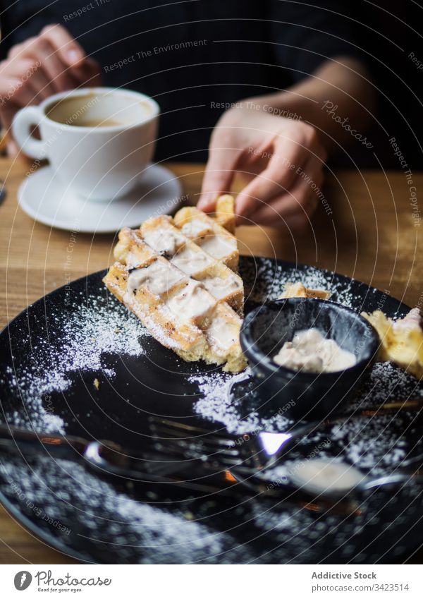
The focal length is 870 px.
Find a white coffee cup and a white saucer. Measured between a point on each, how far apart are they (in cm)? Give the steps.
White coffee cup: pixel (92, 138), depth ≈ 69.5 cm
White saucer: pixel (98, 212), depth ≈ 73.1 cm
Offset across the image ≈ 5.5 cm
Depth offset = 73.1 − 69.5 = 3.6 cm
Distance = √(offset across the image² + depth offset²) = √(5.5² + 3.6²) = 6.6 cm
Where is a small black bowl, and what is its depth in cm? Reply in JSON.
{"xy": [297, 382], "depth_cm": 51.8}
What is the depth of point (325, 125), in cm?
86.1
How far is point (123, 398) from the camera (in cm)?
55.4
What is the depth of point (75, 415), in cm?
54.2
